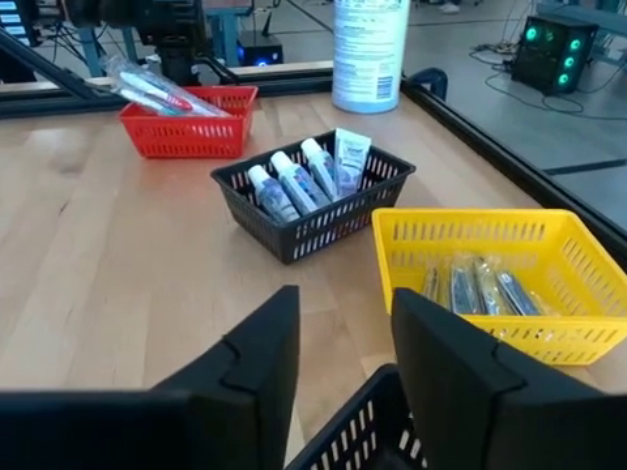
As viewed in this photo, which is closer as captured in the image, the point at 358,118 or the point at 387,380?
the point at 387,380

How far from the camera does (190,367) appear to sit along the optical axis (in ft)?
0.212

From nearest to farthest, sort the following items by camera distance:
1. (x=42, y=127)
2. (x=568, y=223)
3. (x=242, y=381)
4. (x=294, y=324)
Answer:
(x=242, y=381), (x=294, y=324), (x=568, y=223), (x=42, y=127)

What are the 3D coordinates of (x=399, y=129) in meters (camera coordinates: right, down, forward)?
(0.119, -0.147, 0.591)

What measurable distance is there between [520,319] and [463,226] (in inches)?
4.04

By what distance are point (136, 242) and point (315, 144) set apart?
0.633 ft

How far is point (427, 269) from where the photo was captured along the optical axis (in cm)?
33.5

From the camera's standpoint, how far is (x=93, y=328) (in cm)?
30.4

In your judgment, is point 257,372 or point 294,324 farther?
point 294,324

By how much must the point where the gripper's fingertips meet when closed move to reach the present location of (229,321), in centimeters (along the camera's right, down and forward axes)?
(-7.1, 4.5, 19.9)

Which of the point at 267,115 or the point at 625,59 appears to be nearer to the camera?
the point at 267,115

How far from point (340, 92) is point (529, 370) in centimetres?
62.2

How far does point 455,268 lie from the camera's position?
1.083 feet

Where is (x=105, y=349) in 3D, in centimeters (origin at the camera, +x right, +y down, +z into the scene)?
(-14.3, 7.9, 28.9)

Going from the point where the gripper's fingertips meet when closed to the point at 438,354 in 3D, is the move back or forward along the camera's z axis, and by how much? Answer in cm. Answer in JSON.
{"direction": "back", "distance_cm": 3.2}

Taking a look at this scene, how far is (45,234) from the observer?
39.5 centimetres

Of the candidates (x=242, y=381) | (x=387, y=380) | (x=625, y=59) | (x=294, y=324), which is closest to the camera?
(x=242, y=381)

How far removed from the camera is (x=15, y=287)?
1.109 feet

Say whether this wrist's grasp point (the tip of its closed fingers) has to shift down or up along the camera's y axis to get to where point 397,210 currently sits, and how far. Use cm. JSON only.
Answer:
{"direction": "up", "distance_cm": 3.6}

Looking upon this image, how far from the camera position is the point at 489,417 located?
6.1 cm

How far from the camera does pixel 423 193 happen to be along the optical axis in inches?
17.74

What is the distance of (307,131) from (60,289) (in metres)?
0.370

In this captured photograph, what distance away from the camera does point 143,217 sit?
1.374ft

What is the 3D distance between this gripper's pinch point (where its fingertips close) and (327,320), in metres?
0.205

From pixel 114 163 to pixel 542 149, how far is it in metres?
2.511

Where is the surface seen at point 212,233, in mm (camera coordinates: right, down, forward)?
(-95, -2, 396)

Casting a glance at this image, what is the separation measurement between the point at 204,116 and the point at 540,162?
228.6cm
